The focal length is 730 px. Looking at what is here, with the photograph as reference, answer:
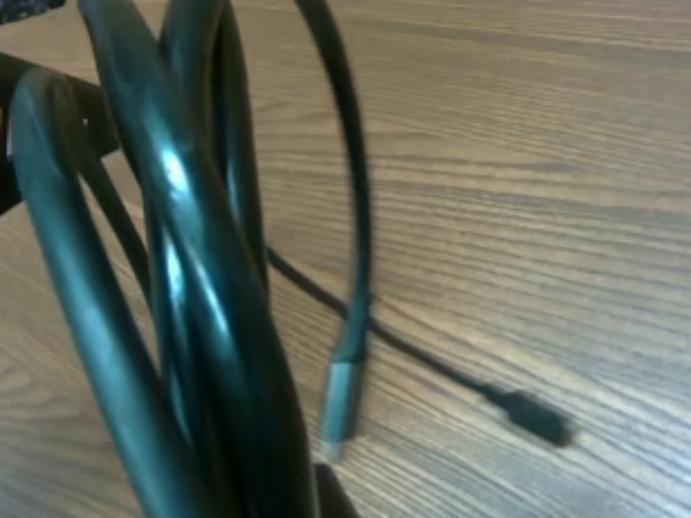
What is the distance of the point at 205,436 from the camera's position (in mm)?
70

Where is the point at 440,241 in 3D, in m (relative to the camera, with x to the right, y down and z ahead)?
(0.060, -0.012, 0.470)

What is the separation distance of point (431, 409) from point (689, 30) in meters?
0.289

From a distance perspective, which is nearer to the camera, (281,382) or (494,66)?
(281,382)

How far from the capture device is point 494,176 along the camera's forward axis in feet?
1.562

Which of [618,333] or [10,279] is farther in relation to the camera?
[10,279]

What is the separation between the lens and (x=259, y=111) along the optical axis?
0.586 metres

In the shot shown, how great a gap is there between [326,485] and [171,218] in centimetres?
3.8

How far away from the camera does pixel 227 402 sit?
0.068 meters

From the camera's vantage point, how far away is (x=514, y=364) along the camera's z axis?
41.7 centimetres

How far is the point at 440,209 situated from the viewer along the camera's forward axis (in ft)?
1.575

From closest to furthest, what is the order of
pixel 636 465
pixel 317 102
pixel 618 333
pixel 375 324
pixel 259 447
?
pixel 259 447 → pixel 636 465 → pixel 618 333 → pixel 375 324 → pixel 317 102

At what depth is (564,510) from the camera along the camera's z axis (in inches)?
14.78

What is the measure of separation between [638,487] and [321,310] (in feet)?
0.680

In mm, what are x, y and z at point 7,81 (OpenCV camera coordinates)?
(-94, -49, 194)

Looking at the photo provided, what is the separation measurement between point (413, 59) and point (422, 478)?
0.305 meters

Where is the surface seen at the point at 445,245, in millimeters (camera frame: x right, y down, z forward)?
(62, -9, 467)

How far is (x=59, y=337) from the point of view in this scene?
0.558 meters

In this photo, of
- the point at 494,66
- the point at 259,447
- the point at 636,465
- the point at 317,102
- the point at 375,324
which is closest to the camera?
the point at 259,447

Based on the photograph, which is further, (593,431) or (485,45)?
(485,45)

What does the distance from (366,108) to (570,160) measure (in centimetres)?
15.7

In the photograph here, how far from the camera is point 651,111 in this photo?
0.455 metres

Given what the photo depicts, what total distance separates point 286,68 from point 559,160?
0.246 meters
